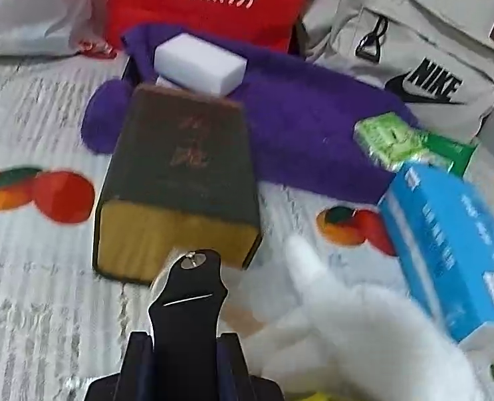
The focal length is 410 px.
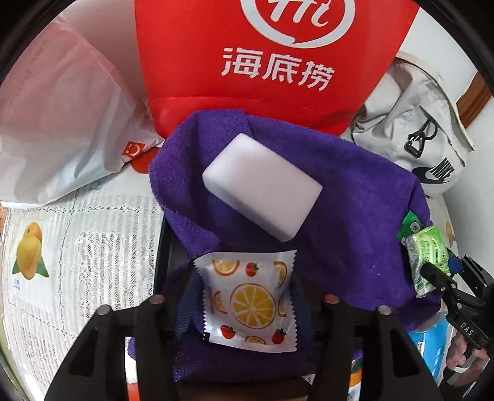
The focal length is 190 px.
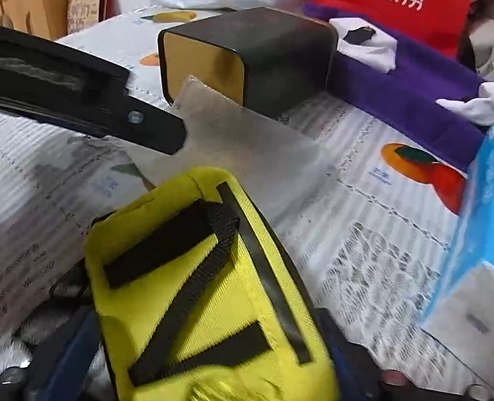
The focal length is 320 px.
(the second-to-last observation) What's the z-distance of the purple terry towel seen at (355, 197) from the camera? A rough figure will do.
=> Around 19 centimetres.
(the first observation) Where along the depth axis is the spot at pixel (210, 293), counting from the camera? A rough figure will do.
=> It's about 13 centimetres away.
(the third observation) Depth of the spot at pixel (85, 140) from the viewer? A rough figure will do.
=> It's roughly 20 centimetres from the lens.
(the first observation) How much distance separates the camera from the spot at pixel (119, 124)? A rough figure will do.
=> Maybe 28 centimetres.
